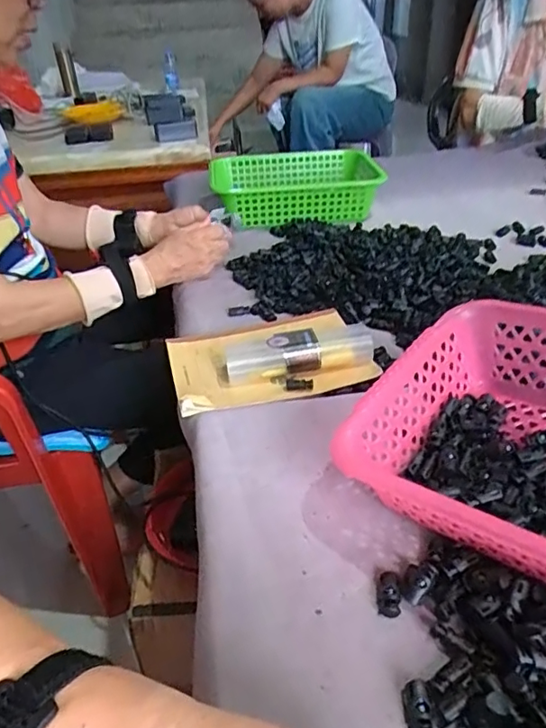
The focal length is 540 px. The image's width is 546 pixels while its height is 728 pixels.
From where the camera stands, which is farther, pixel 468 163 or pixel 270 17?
pixel 270 17

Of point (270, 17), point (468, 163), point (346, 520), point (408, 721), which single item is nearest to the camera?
point (408, 721)

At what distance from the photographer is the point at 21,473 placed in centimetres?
78.4

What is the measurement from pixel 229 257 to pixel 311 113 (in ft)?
4.964

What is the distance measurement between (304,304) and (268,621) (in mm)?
434

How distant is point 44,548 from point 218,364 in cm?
92.0

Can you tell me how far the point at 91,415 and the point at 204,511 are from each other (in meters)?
0.483

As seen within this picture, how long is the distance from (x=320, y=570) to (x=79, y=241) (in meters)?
0.733

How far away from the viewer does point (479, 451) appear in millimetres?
423

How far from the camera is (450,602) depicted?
0.343 meters

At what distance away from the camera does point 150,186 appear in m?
1.765

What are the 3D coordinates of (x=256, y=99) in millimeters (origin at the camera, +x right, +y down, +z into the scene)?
(-71, -1126, 2313)

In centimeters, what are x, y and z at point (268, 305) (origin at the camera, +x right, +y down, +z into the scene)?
(-0.7, -7.7, 72.1)

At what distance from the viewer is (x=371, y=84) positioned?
2.182 meters

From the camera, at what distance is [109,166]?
160.1 cm

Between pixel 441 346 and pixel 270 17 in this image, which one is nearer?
pixel 441 346

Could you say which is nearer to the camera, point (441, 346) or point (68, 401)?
point (441, 346)

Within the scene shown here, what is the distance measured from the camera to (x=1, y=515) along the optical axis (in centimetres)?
121.1

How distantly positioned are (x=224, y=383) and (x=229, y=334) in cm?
10.0

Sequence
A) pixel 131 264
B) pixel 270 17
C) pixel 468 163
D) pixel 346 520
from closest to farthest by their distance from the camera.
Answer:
pixel 346 520
pixel 131 264
pixel 468 163
pixel 270 17

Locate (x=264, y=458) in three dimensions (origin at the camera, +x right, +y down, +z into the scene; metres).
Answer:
(-0.007, 0.081, 0.465)

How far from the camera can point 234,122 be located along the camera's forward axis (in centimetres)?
239.8

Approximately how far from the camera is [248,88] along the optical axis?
228.8 cm
